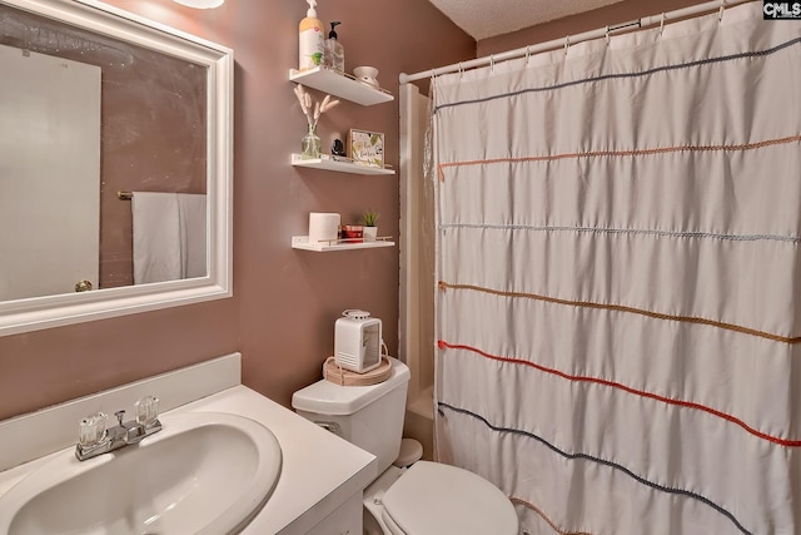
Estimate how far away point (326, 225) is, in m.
1.348
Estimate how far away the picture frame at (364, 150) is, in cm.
160.0
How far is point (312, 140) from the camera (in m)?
1.339
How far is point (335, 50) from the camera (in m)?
1.356
